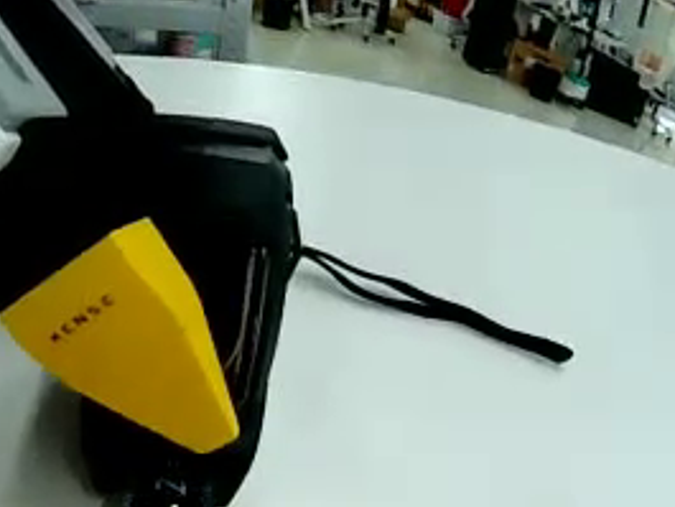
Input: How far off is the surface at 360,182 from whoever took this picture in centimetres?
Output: 32.6 cm
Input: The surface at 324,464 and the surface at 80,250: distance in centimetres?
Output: 11.4 cm
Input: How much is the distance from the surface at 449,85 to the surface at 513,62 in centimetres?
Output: 105.5 cm
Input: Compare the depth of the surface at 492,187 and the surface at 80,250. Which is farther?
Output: the surface at 492,187
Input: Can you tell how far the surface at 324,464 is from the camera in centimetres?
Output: 16.2 cm
